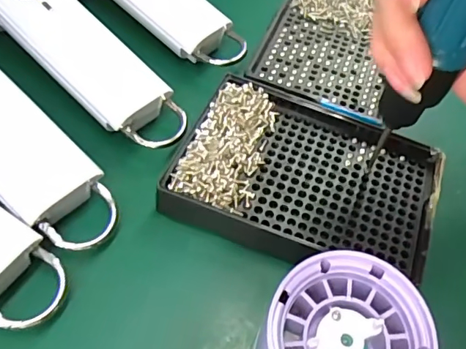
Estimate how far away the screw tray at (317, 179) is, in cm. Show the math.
Opposite edges: (177, 152), (428, 245)
Real span ≈ 14.2 cm
Span in pixels = √((428 - 177)² + (245 - 152)²) = 268 px
Focal length ≈ 490 px
Depth = focal length · real span / span in pixels = 490 · 14.2 / 268 = 26.0 cm
